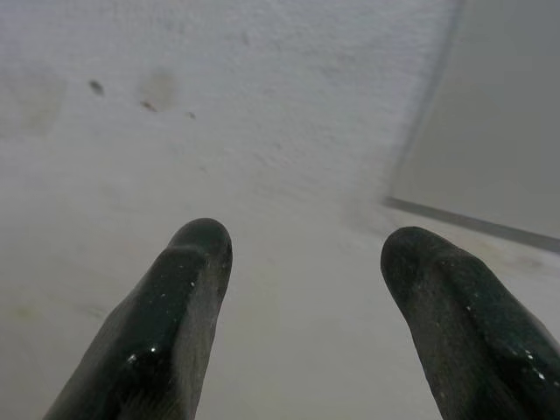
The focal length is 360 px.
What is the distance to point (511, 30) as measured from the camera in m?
0.176

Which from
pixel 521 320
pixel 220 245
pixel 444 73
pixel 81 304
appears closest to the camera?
pixel 521 320

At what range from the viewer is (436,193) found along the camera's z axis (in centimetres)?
21.8

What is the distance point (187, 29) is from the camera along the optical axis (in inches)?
8.31

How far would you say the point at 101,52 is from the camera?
0.743ft

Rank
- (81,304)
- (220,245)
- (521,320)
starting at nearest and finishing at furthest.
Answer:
(521,320), (220,245), (81,304)

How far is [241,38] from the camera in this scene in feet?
0.679

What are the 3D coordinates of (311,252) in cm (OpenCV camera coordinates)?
(2.2, 3.2, 25.5)

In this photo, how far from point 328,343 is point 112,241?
19.3 cm

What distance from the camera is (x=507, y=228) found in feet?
0.717

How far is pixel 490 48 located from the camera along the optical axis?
18.1 centimetres

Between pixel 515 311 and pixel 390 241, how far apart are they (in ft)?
0.134

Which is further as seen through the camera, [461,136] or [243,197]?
[243,197]

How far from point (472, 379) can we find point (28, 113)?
0.996ft

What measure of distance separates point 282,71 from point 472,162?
124mm

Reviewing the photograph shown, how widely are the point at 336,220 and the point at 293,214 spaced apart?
29mm

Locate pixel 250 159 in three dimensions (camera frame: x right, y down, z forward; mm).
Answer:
(-20, -32, 236)

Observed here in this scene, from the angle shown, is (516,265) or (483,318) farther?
(516,265)

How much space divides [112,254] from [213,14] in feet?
0.657

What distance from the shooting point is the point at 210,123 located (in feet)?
0.759

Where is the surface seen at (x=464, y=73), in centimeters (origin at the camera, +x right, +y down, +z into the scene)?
(9.8, -7.1, 18.8)

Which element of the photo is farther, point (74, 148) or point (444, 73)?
point (74, 148)

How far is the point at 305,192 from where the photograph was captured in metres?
0.238
